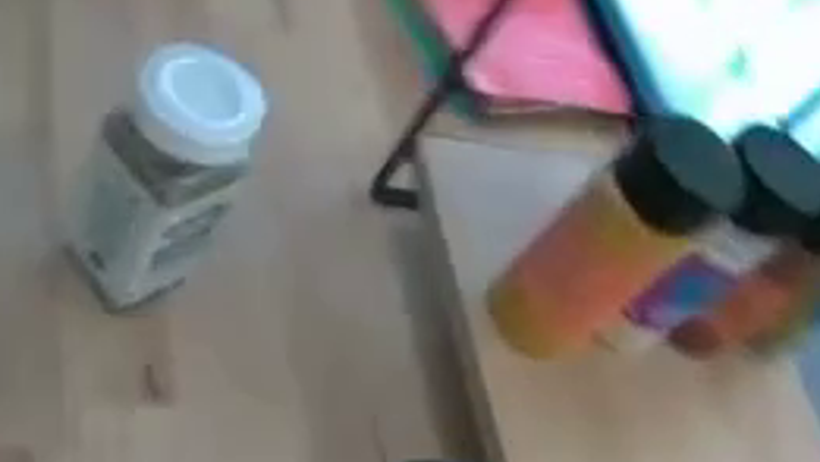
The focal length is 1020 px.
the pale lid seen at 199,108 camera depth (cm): 35
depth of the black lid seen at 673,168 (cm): 36
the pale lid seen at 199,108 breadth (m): 0.04
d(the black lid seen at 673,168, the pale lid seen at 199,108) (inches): 7
